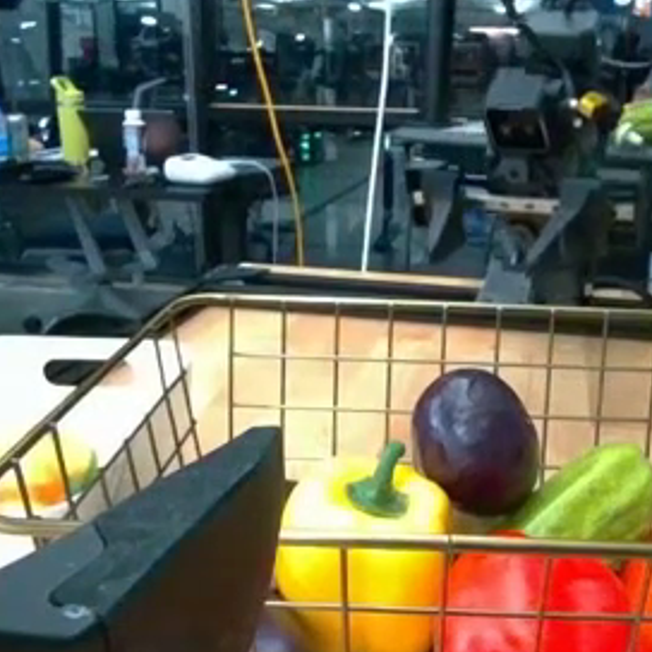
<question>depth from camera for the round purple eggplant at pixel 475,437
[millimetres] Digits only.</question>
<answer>339</answer>
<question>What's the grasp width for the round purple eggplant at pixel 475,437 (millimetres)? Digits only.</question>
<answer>56</answer>
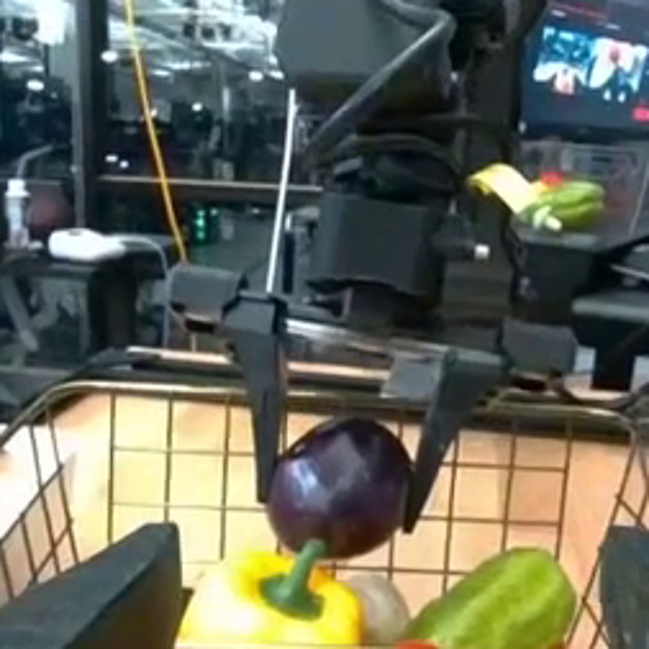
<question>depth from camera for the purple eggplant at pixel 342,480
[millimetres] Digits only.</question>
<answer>344</answer>
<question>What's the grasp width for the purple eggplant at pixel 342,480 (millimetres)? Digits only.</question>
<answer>56</answer>
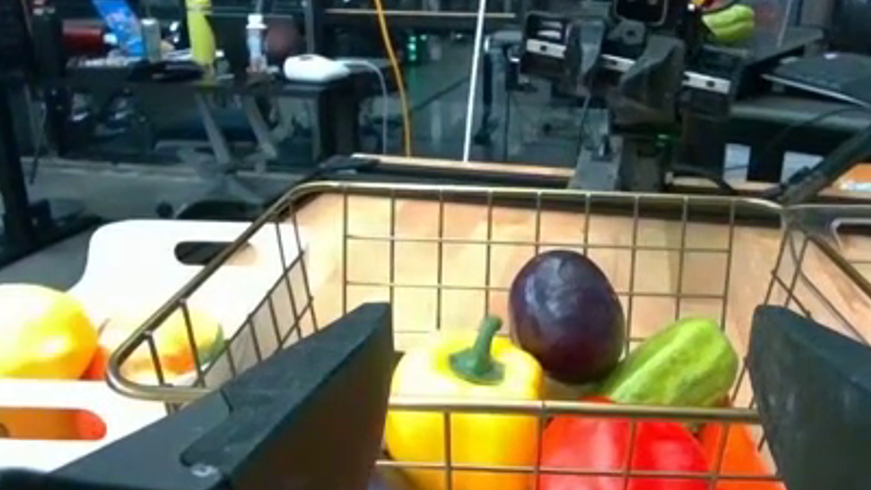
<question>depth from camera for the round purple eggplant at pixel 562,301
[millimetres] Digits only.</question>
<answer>341</answer>
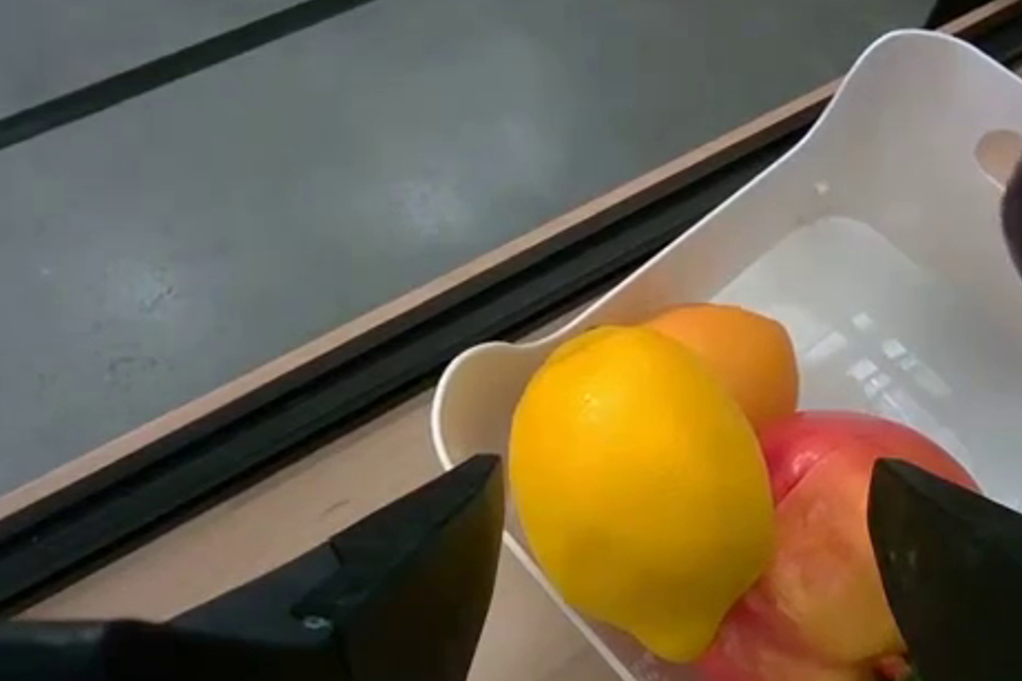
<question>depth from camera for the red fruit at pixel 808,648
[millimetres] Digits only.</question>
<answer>149</answer>
